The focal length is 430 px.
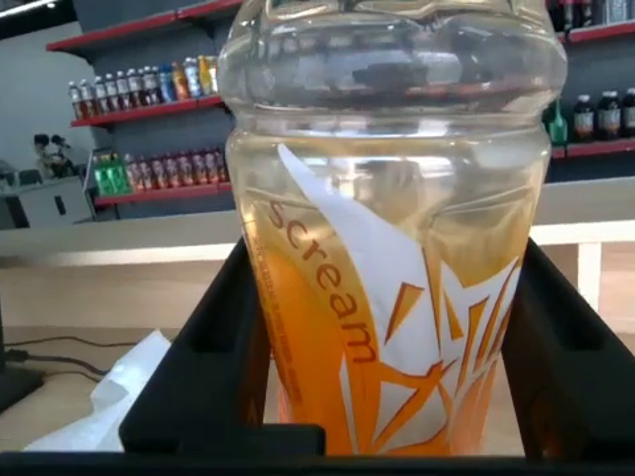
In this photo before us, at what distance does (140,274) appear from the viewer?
2.013 feet

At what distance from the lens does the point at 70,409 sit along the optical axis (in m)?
0.516

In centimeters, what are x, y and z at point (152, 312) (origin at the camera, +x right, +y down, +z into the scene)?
(-23.2, 10.6, 63.4)

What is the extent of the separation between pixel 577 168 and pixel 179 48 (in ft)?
6.507

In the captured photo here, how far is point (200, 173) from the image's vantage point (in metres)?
2.188

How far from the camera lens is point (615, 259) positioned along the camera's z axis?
40.1 cm

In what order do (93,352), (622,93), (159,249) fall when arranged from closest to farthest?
(159,249) < (93,352) < (622,93)

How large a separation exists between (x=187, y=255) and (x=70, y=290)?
0.319 metres

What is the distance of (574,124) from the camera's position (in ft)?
5.294

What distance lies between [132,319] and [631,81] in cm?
197.5

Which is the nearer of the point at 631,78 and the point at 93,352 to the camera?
the point at 93,352

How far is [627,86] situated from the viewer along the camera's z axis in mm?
1657

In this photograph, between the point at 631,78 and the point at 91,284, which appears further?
the point at 631,78

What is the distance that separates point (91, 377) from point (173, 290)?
14.4 centimetres

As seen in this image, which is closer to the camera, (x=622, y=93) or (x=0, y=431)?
(x=0, y=431)

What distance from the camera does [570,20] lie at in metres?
1.516

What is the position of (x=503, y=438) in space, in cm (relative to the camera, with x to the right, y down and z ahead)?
(15.9, 17.2, 36.0)

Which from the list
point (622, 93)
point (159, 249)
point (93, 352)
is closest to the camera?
point (159, 249)

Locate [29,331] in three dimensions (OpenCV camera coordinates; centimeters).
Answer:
(-45.0, 14.7, 71.4)

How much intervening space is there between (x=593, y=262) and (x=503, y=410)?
155 millimetres

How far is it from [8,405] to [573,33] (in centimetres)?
187.0

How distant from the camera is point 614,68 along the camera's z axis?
1.644m

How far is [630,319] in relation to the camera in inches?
16.47
